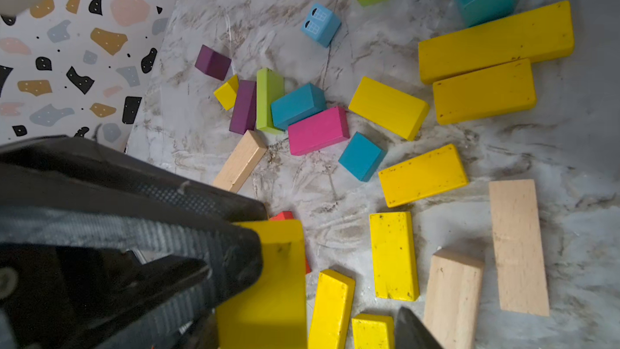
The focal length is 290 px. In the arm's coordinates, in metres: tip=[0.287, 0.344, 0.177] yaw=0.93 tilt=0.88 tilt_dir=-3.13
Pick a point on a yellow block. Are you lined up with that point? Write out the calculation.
Yellow block: pixel (534, 35)
Going straight down, the gripper lands at: (308, 325)
Gap right in the picture ≈ 0.076 m
Gap up in the picture ≈ 0.140 m
Picture right, in the arm's axes = (cos(yaw), sin(yaw)) = (cos(0.93), sin(0.93)) = (0.598, 0.802)
Picture up, in the arm's axes = (-sin(yaw), cos(yaw)) = (-0.802, 0.598)
Move = gap right · picture right + gap up · picture up = 0.076 · (0.598, 0.802) + 0.140 · (-0.802, 0.598) = (-0.067, 0.145) m
New position = tip + move = (0.287, 0.344) + (-0.067, 0.145) = (0.220, 0.489) m
Distance to move = √((-0.067)² + 0.145²) = 0.160 m
Lined up (within 0.02 m)? 0.160 ≥ 0.02, so no
